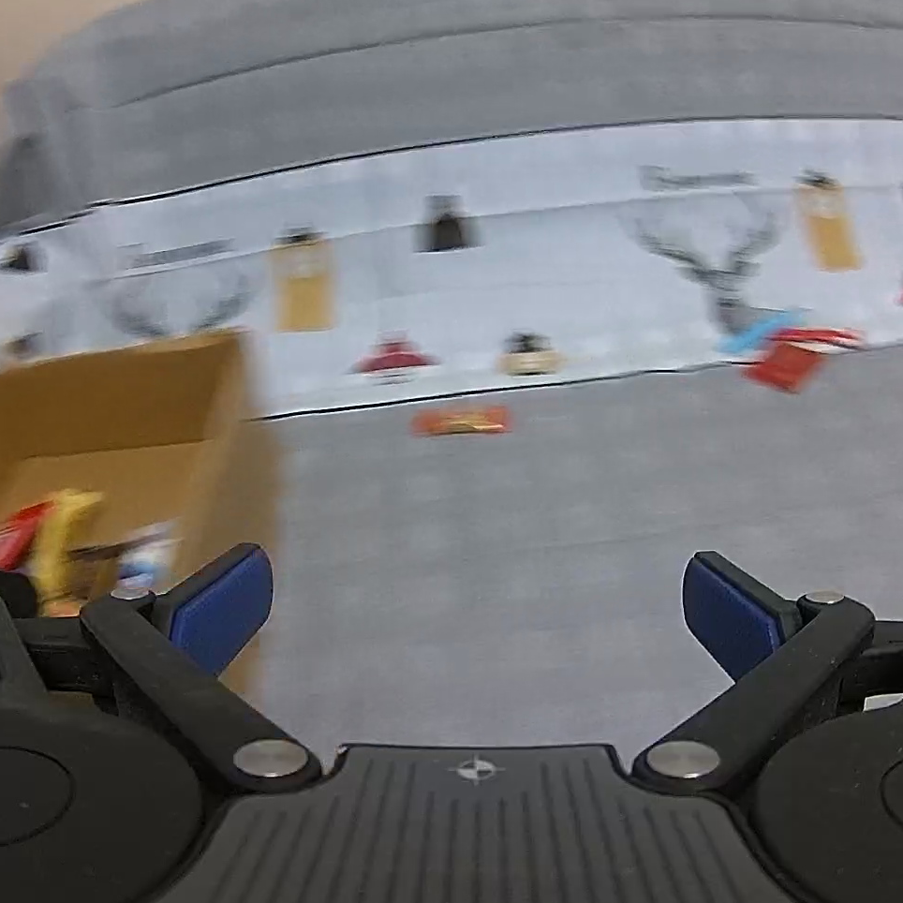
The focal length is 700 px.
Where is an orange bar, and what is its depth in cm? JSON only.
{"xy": [464, 421], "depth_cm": 62.7}
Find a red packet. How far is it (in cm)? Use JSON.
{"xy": [790, 359], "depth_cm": 64.4}
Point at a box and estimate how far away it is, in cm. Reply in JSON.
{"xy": [111, 401], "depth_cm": 56.7}
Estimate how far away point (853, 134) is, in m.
0.735
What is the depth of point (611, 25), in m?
0.714
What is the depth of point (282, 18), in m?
0.703
